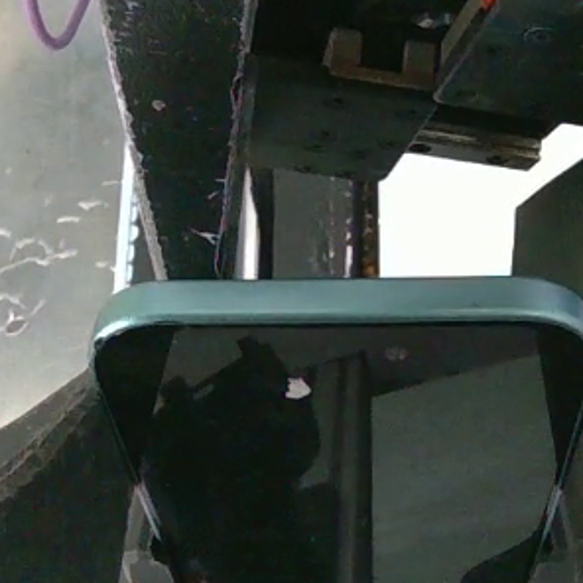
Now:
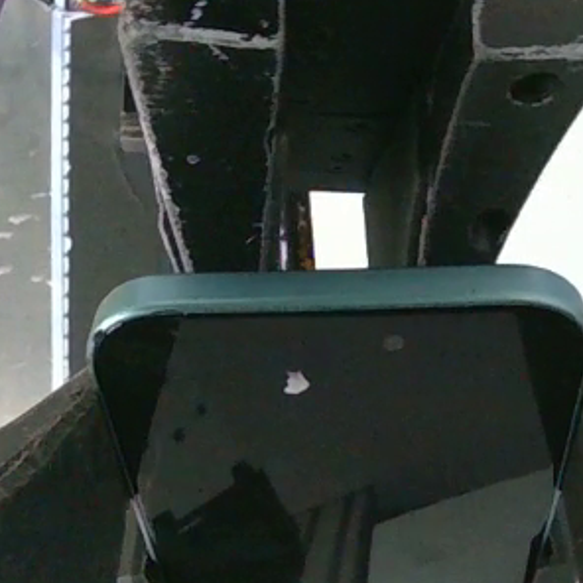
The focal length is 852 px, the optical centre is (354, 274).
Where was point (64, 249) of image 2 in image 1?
[130, 237]
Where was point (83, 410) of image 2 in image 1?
on the gripper
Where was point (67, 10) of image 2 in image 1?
hidden
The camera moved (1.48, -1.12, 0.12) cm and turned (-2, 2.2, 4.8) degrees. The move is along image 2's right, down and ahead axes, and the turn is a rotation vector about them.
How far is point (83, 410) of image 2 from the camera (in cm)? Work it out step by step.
Match in image 1: it moves with the camera, so can't triangulate
Estimated depth ≈ 11.5 cm
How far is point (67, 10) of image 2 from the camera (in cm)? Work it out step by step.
Match in image 1: hidden, so can't triangulate
Estimated depth ≈ 48.0 cm
